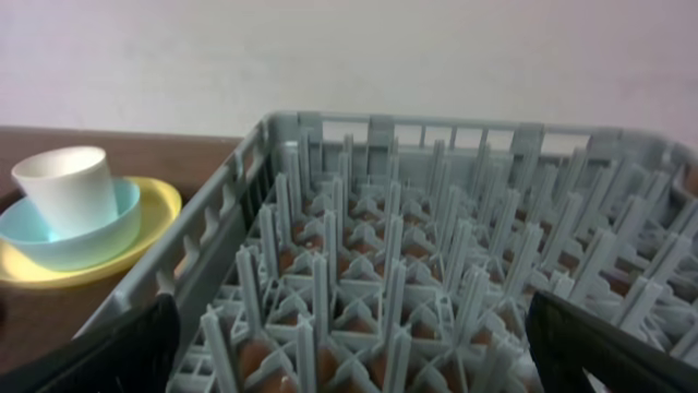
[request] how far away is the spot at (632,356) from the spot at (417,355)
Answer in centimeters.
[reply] 21.7 centimeters.
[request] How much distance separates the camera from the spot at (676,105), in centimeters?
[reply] 54.3 centimeters.
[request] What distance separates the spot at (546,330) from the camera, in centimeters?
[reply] 8.6 centimeters.
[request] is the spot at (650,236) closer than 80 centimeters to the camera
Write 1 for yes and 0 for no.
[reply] 1
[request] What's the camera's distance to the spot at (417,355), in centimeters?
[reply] 26.0 centimeters.
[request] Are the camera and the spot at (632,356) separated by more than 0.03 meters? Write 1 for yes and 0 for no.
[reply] 1
